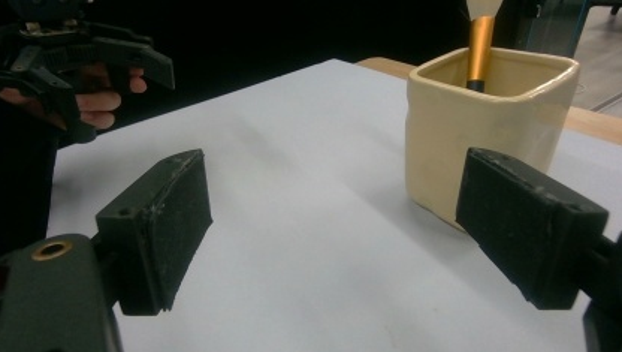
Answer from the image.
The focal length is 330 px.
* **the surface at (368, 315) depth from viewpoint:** 0.20 m
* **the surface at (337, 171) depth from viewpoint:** 0.34 m
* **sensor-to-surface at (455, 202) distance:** 0.23 m
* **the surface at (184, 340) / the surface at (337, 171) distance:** 0.20 m
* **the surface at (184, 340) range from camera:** 0.21 m
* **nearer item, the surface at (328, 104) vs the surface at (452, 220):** the surface at (452, 220)
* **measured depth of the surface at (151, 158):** 0.42 m
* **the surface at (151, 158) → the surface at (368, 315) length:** 0.34 m
